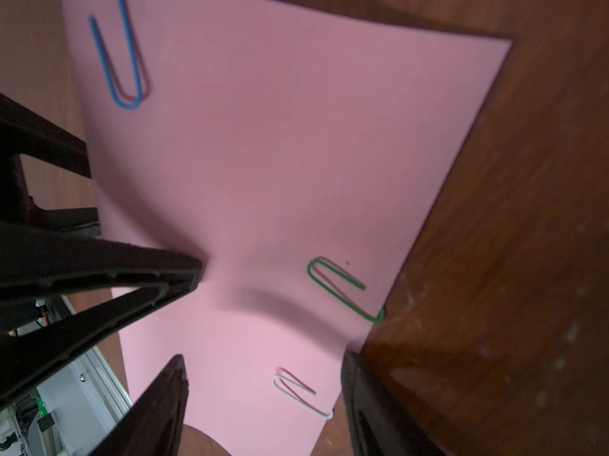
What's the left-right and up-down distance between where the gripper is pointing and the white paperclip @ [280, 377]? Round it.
0.01 meters to the right; 0.02 meters down
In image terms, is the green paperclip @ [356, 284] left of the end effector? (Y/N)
N
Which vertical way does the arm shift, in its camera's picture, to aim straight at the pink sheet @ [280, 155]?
up
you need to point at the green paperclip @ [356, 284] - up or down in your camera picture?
up
